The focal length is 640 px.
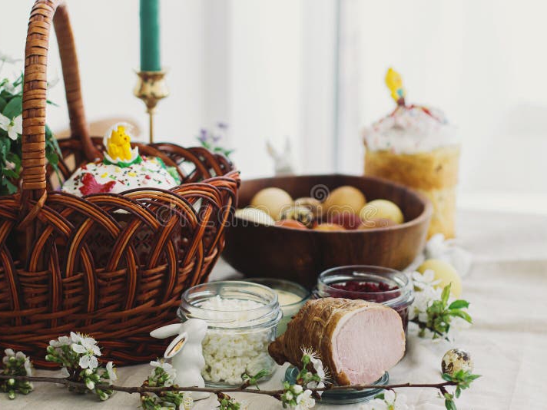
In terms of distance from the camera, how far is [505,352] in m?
0.84

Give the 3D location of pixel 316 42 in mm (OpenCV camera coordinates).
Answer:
(163, -612, 2420)

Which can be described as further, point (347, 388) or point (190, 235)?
point (190, 235)

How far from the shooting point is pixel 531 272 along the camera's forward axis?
1.15 meters

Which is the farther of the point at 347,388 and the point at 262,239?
the point at 262,239

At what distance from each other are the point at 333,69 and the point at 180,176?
1.61m

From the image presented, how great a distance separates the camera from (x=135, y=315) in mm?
747

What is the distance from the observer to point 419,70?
223 centimetres

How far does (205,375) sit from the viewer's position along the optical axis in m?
0.72

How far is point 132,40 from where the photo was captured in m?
1.62

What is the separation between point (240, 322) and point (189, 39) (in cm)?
144

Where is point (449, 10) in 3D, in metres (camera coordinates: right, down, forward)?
(0.59, -0.65, 2.15)

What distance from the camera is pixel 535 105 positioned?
2.24 m

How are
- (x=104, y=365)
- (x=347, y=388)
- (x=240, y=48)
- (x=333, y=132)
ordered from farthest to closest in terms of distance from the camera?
1. (x=333, y=132)
2. (x=240, y=48)
3. (x=104, y=365)
4. (x=347, y=388)

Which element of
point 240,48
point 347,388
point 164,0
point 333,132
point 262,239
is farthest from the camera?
point 333,132

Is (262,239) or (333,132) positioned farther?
(333,132)

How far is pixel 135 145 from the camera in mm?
952

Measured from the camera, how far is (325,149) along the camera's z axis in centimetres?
252

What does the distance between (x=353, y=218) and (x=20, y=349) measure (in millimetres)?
538

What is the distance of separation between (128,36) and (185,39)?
38cm

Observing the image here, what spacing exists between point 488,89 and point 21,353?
6.31 feet

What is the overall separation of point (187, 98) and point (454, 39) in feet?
3.07

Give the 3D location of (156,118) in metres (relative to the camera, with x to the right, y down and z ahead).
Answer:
(-0.33, -0.24, 1.81)
